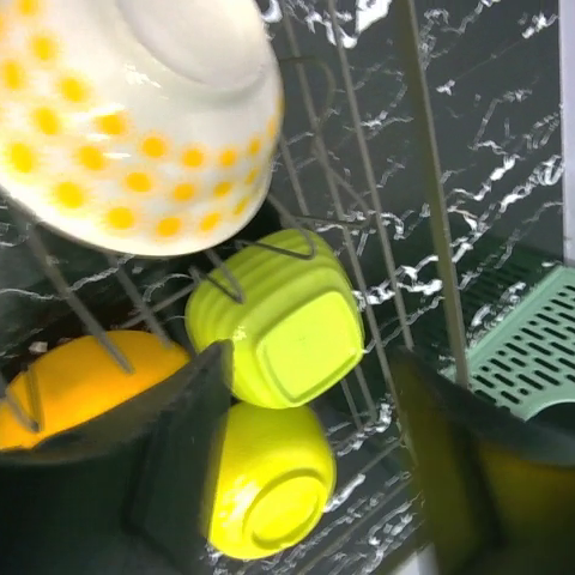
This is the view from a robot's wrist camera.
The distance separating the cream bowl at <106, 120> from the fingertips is 90 millimetres.
